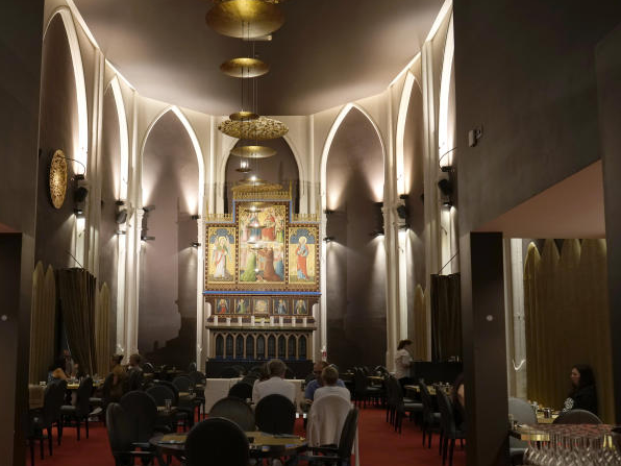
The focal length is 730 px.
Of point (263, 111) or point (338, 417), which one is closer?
point (338, 417)

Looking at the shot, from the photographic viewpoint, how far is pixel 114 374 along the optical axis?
864 cm

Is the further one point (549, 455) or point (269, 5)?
point (269, 5)

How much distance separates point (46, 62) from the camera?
1074 cm

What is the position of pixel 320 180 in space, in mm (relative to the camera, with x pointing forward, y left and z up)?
(19460, -245, 1372)

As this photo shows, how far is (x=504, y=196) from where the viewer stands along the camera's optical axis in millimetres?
5876

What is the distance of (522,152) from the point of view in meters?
5.52

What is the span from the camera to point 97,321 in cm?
1380

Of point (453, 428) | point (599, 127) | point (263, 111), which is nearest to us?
point (599, 127)

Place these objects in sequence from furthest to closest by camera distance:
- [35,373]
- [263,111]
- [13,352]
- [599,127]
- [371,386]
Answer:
[263,111] > [371,386] > [35,373] > [13,352] > [599,127]

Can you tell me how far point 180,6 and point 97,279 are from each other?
532 cm

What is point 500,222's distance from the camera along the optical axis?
20.8 feet

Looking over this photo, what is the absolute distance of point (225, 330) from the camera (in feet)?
59.3

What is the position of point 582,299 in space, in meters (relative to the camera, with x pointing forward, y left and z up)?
(8.55, -3.06, -0.76)

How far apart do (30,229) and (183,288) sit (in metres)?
12.0

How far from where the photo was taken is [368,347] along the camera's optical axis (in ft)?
60.7

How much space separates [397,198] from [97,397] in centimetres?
854

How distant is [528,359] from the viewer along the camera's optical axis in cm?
977

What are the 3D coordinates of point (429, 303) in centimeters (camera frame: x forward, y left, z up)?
(1319, -211, -126)

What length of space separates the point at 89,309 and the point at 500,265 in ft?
26.5

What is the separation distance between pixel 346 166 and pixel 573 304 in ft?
36.2

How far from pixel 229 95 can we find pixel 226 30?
7.62 meters

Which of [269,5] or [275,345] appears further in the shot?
[275,345]
